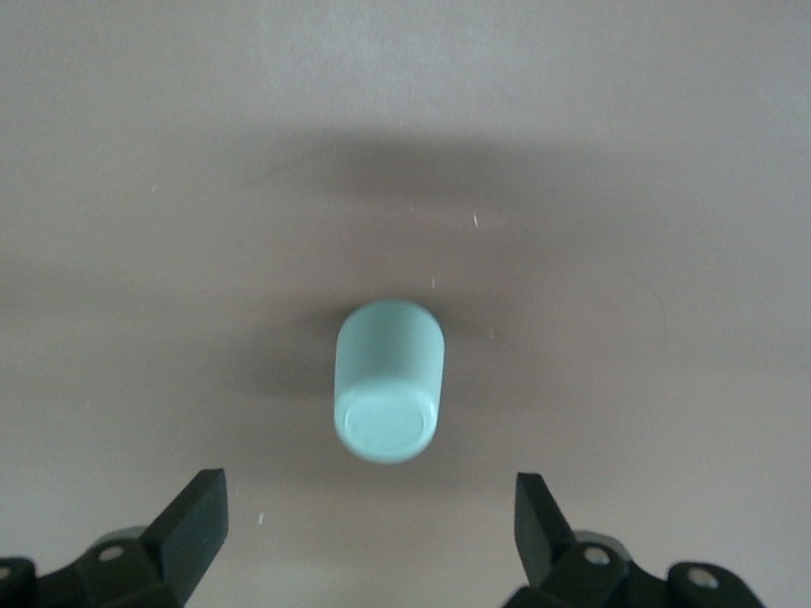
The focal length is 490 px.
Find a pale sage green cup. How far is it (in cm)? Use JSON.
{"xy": [388, 395], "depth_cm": 24.9}
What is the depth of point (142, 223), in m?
0.30
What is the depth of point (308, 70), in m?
0.27
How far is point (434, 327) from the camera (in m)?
0.33
